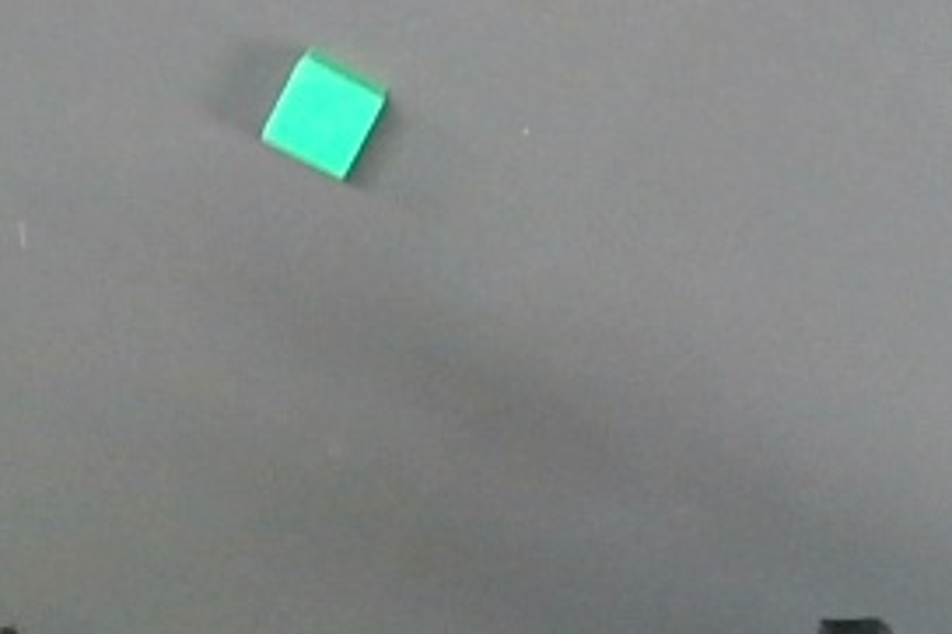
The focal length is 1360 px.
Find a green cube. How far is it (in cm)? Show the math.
Position in the image: (327, 113)
Opposite edges: (301, 162), (346, 71)
Size in the image = sqrt((346 - 301)**2 + (162 - 71)**2) = 102 px
Actual size ~ 4.1 cm
Depth = focal length * actual size / size in the image = 1360 * 4.1 / 102 = 54.7 cm
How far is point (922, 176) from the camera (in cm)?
58.3
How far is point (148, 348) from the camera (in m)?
0.579
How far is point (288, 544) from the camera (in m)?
0.601
